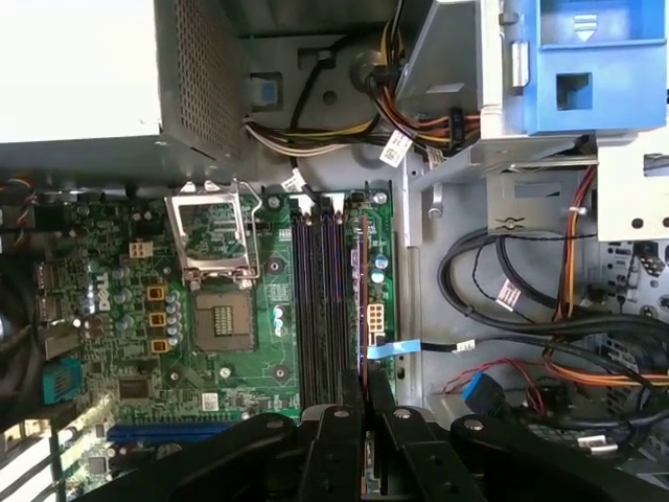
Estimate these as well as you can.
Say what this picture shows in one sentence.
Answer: A black gripper reaches into an opened computer with a green motherboard, an exposed CPU socket, black memory slots, bundles of cables and a blue plastic bracket.
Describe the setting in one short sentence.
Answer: It is the inside of an open metal desktop computer case.
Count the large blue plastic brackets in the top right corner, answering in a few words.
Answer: One blue bracket
The open CPU socket at (214,315) is how far from the camera? (Unit: cm) Number only.
Answer: 28.6
